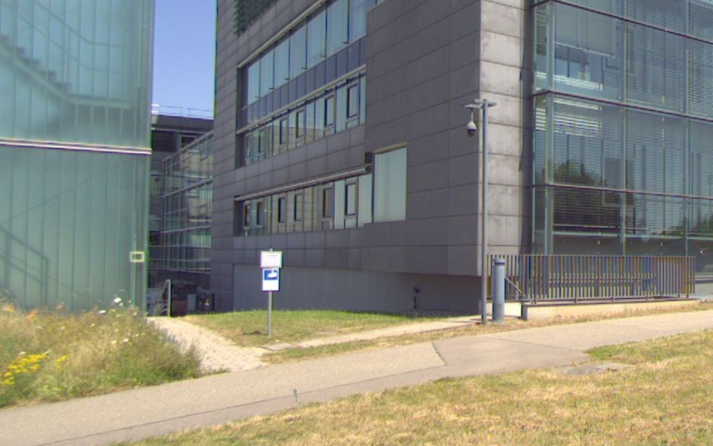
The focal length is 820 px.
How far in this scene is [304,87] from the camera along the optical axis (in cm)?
3597

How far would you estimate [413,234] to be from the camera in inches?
872

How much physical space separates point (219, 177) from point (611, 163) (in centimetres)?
3168

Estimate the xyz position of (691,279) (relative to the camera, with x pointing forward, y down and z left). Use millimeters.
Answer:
(19215, 1344, -8242)

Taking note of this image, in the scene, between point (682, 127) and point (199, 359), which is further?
point (682, 127)

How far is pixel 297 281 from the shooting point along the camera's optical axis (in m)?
35.5

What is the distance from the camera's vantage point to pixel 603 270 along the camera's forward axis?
68.4 ft

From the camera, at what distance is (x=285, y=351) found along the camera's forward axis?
13865 mm

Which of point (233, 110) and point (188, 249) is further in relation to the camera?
point (188, 249)

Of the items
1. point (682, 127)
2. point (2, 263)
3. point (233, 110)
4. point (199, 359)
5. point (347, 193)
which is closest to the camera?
point (199, 359)

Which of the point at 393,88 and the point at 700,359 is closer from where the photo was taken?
the point at 700,359

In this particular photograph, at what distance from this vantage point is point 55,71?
1684 centimetres

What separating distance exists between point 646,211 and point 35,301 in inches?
618

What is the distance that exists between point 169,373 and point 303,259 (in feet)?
72.7

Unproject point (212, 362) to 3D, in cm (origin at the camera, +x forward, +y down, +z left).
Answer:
(1359, 213, 223)

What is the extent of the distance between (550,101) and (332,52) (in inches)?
595

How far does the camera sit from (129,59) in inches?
680

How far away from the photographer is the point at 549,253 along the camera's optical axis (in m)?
16.9

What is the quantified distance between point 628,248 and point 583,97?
172 inches

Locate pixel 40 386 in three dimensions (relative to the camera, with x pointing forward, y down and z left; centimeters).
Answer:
(1164, 208, 409)

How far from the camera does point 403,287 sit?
25.5m

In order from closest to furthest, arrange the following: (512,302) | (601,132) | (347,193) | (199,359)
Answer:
1. (199,359)
2. (512,302)
3. (601,132)
4. (347,193)

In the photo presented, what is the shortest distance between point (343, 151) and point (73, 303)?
593 inches
